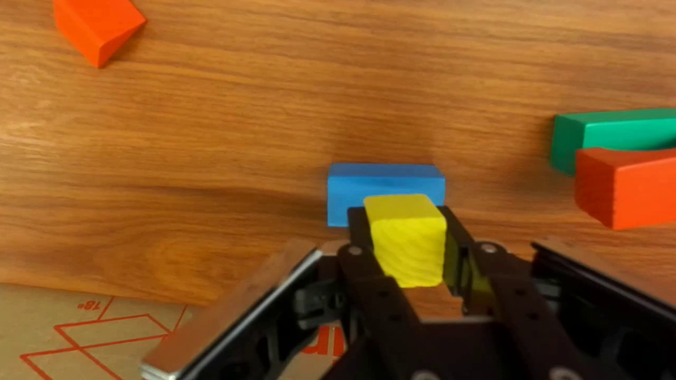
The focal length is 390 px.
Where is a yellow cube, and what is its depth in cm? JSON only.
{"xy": [407, 220], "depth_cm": 14.8}
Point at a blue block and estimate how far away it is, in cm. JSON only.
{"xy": [360, 181], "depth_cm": 21.0}
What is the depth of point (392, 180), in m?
0.209
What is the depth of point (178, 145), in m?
0.238
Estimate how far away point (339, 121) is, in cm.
22.9
